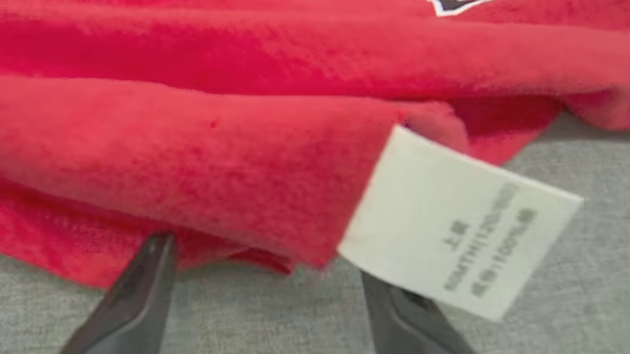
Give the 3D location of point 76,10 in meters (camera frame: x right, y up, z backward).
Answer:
(-0.062, 0.044, -0.117)

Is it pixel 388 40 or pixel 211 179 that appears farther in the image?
pixel 388 40

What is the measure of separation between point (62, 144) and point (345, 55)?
79 millimetres

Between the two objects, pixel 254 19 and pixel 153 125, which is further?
pixel 254 19

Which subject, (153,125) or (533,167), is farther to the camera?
(533,167)

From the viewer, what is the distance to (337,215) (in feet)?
0.287

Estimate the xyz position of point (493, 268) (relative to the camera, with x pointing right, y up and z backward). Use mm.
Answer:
(30, -16, -82)

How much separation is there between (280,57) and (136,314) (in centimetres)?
8.2

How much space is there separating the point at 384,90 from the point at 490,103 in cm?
4.2

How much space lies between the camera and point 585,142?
0.575 feet

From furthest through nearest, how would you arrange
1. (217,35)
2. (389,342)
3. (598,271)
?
(598,271) > (217,35) > (389,342)

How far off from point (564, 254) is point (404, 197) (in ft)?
0.298

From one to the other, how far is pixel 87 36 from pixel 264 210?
7.0cm

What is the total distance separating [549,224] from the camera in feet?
0.254

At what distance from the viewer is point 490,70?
14.4 cm

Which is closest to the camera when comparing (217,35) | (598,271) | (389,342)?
(389,342)

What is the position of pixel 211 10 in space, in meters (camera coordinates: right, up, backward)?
(-0.029, 0.046, -0.128)

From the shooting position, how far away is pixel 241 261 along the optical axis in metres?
0.121

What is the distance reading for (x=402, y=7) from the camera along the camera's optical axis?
174mm

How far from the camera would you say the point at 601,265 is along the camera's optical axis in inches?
5.80

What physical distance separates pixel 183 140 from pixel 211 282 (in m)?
0.043

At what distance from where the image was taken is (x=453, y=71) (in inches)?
5.57

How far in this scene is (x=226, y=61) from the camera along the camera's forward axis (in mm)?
127
